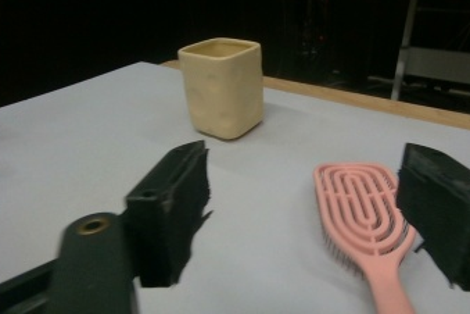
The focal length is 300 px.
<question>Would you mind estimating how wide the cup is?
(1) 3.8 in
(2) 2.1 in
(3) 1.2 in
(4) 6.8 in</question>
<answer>1</answer>
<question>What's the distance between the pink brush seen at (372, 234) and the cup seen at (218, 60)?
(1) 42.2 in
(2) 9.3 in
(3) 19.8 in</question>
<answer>2</answer>
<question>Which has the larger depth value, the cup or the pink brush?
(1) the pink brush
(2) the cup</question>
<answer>2</answer>
